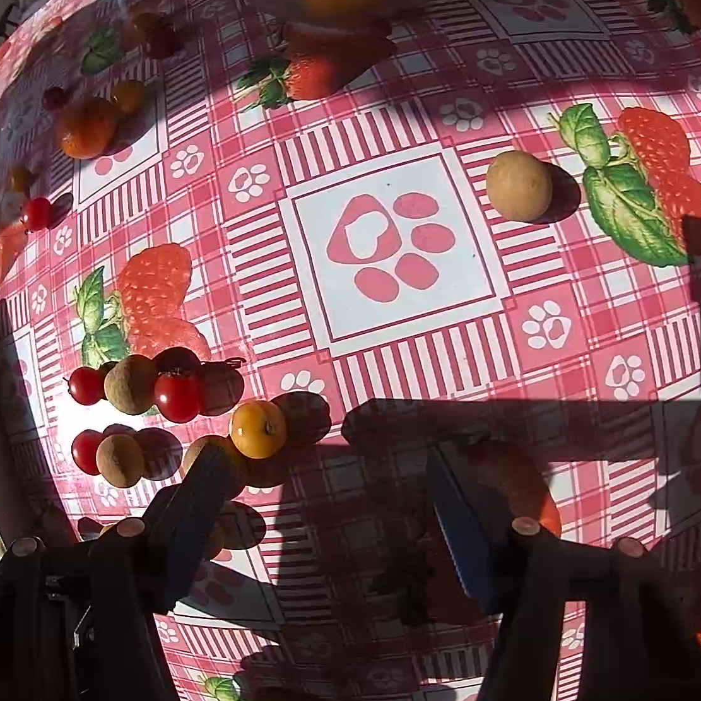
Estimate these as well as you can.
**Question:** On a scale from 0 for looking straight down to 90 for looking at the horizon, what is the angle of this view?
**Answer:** 11 deg

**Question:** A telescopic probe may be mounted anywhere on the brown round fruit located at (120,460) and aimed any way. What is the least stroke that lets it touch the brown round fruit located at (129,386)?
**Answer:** 1.5 centimetres

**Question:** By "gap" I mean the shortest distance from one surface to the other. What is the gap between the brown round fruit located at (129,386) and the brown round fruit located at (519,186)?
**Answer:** 14.8 centimetres

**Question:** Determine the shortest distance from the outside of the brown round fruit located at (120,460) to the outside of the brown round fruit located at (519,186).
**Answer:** 17.7 centimetres

